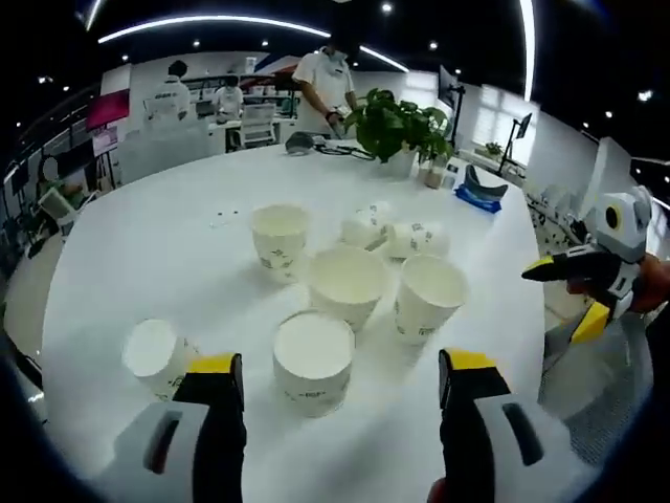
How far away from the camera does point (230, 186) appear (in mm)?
532

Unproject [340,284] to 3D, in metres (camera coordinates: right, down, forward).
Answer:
(0.000, 0.027, 0.183)

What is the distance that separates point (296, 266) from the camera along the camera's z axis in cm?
27.2

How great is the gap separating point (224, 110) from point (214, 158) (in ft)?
9.82

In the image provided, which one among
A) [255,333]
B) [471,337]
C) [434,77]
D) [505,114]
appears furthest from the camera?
[434,77]

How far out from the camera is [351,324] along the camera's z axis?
19.5 cm

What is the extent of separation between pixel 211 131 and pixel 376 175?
2291mm

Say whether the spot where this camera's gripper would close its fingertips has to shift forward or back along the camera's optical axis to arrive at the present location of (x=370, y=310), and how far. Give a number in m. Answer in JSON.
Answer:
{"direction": "forward", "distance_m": 0.066}

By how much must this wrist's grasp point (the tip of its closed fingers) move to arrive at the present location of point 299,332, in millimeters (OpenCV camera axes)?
(-25, 3, 14)

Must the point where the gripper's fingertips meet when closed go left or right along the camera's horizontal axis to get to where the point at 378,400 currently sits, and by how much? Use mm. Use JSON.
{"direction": "right", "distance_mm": 38}

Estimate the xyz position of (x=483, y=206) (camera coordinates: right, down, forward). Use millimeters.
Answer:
(481, -153, 629)

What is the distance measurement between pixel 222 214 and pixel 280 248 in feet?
0.85

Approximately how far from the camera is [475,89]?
11.415 feet

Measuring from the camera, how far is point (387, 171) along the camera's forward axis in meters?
0.76

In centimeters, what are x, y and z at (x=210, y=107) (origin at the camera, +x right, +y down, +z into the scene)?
(-263.6, -293.1, 319.0)

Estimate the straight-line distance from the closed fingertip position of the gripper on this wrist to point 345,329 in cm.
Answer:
2.2

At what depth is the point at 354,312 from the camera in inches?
7.06

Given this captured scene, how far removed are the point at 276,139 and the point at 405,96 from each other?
4.01 metres

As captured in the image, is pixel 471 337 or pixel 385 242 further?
pixel 385 242

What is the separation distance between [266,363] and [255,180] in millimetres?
522

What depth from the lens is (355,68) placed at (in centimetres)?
466.2

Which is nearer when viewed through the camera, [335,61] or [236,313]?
[236,313]

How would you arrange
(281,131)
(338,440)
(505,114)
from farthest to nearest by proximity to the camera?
(505,114) > (281,131) > (338,440)

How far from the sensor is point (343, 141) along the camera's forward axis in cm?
118.2

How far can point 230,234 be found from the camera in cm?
35.9

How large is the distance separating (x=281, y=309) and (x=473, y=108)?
591.5 centimetres

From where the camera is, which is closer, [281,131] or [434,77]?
[281,131]
